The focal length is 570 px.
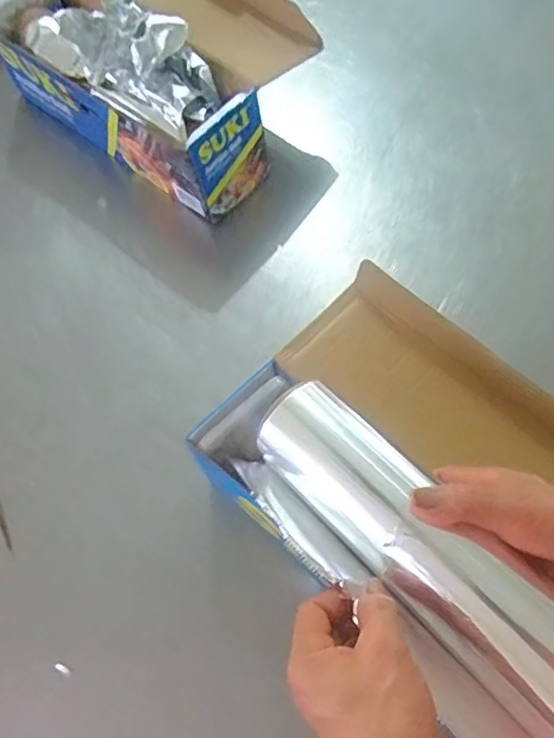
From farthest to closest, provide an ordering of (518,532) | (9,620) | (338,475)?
(9,620), (338,475), (518,532)

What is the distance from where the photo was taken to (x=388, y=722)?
25.5cm

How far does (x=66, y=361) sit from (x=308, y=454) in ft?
1.111

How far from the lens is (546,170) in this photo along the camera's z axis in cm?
73.6

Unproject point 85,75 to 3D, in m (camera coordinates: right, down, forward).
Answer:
(-0.209, -0.318, 0.726)

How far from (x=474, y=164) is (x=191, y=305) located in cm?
40.4

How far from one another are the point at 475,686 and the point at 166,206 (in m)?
0.633

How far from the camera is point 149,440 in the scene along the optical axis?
0.585 m

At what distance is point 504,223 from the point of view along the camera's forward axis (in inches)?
28.60

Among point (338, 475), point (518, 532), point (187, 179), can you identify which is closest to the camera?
point (518, 532)

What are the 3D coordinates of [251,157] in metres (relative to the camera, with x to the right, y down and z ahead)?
(-0.025, -0.234, 0.704)

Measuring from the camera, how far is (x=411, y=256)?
69.0 centimetres

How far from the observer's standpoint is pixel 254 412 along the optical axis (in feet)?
1.631

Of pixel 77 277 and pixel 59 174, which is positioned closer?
pixel 77 277

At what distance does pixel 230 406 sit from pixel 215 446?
37mm

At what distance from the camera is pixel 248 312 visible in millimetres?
649

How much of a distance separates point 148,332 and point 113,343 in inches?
1.54

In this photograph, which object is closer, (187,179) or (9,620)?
(9,620)

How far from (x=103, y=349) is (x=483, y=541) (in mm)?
457

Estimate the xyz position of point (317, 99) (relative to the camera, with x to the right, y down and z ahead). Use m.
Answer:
(0.055, -0.329, 0.776)

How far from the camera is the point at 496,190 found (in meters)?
0.741

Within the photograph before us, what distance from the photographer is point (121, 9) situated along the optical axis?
0.715 m

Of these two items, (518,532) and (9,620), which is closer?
(518,532)
